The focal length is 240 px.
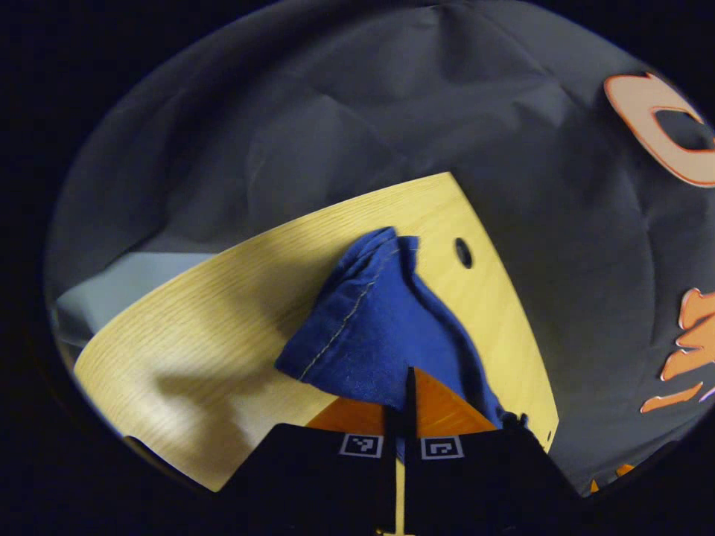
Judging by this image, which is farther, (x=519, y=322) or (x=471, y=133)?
(x=519, y=322)

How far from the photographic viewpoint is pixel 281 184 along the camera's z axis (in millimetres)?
555

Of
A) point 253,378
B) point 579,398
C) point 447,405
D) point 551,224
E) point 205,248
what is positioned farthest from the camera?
point 205,248

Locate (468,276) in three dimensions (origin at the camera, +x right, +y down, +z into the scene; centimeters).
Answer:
(16.9, 1.5, 33.8)

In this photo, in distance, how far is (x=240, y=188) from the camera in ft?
1.85

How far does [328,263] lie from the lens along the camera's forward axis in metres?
0.19

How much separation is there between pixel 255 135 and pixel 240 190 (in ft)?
0.61

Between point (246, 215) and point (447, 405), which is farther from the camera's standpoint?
point (246, 215)

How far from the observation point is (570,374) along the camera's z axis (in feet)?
1.37

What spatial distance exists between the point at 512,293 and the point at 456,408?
0.48 meters

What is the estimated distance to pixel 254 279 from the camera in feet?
0.49

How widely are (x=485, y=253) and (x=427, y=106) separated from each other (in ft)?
1.18

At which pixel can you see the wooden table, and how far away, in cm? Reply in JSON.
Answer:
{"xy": [224, 313], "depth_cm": 12.8}

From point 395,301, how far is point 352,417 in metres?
0.12

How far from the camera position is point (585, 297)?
1.054 ft

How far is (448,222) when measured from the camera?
0.36m

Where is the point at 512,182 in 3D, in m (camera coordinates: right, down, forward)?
(0.284, -0.192, 0.356)

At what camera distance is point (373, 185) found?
52.9cm
